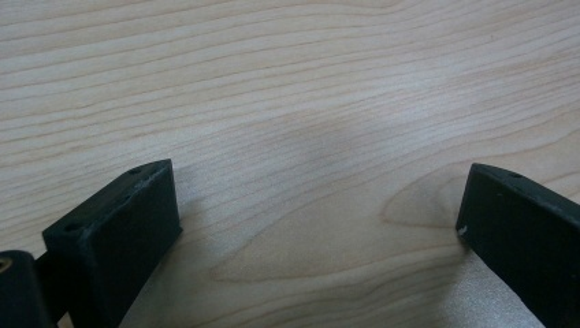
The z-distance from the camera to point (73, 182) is 110 mm.
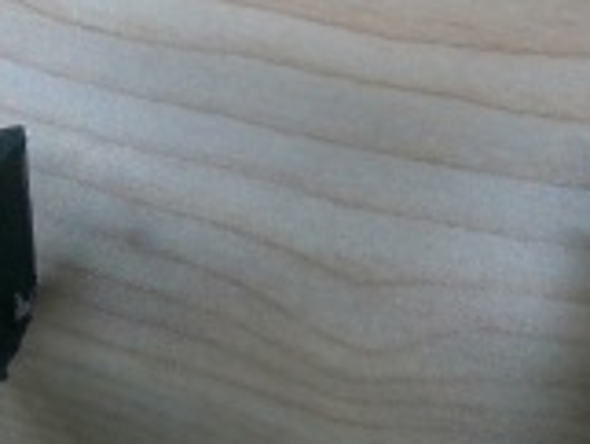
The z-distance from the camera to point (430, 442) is 129 mm.
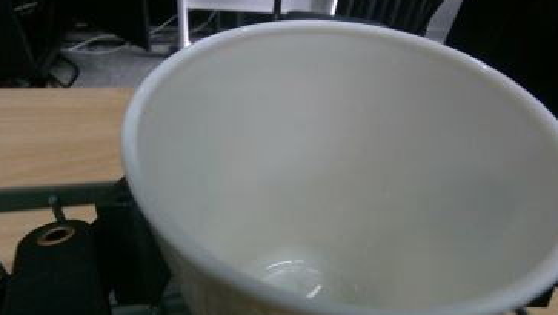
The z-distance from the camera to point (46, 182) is 247 mm.
